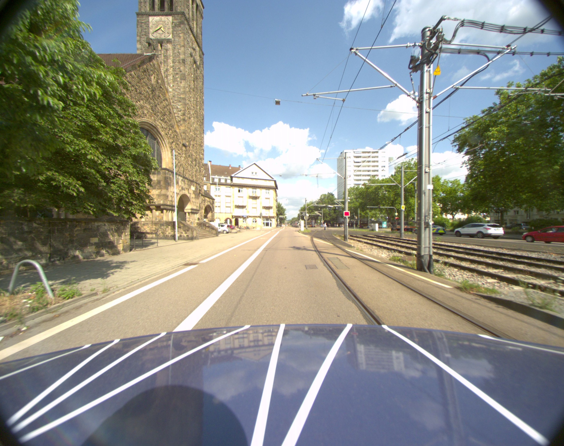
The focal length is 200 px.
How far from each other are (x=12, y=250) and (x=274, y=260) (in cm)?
850

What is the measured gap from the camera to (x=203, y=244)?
1598 centimetres

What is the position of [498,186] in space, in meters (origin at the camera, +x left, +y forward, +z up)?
(-28.86, 26.57, 5.11)

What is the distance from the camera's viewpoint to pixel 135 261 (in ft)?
29.0

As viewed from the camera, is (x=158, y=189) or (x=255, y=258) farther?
(x=158, y=189)

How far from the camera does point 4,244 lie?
597 centimetres

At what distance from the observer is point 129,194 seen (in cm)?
1048

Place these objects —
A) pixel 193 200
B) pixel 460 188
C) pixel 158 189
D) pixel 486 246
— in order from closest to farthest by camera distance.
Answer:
pixel 486 246 → pixel 158 189 → pixel 193 200 → pixel 460 188

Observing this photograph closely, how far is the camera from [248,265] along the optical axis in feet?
26.3

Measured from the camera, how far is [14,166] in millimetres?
3557

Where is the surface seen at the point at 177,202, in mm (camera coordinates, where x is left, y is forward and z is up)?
(11010, 20570, 2357)

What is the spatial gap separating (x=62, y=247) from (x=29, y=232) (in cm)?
108

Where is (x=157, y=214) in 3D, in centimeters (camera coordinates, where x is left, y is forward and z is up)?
(1212, 1916, 103)

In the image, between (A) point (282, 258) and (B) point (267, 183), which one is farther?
(B) point (267, 183)

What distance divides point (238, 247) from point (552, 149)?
3038 cm

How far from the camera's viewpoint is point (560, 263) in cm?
849

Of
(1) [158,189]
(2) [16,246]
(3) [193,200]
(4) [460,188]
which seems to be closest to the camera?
(2) [16,246]

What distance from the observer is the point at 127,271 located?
23.6 feet

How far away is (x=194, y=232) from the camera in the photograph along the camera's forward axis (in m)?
18.9

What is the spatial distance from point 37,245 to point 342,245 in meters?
14.4

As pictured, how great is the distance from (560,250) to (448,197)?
72.5 m

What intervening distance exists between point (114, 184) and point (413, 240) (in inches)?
924

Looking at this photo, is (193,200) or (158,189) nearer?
(158,189)
